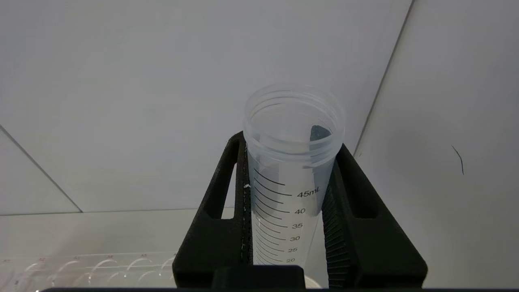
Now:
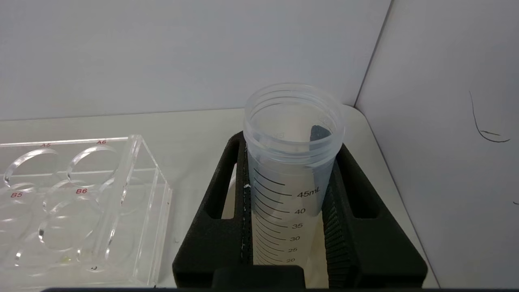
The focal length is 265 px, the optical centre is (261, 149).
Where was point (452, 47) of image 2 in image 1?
hidden
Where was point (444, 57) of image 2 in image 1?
hidden
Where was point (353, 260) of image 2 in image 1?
on the gripper
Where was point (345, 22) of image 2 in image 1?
hidden
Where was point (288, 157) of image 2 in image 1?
moved
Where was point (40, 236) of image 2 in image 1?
out of view
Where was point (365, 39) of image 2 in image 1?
hidden
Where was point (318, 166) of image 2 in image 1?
on the gripper
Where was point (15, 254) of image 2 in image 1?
out of view
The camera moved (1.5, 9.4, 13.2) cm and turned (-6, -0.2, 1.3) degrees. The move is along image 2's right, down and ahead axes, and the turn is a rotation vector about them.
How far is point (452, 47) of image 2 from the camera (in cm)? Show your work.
Same point in image 1: hidden, so can't triangulate
Estimated depth ≈ 15.9 cm
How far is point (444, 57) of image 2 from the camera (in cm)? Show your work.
Same point in image 1: hidden, so can't triangulate
Estimated depth ≈ 16.6 cm
